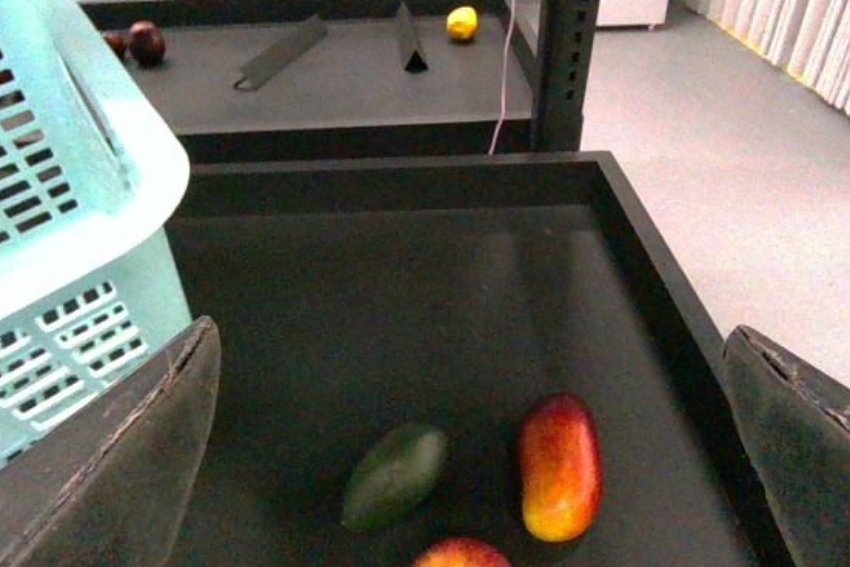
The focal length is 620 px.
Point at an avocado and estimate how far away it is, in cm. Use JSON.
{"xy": [393, 478], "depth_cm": 46.0}
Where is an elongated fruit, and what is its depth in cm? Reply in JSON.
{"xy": [559, 464], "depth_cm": 46.3}
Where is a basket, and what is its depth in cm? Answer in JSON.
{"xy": [20, 137], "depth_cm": 43.2}
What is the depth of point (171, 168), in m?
0.23
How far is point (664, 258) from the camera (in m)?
0.65
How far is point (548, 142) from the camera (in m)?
0.84
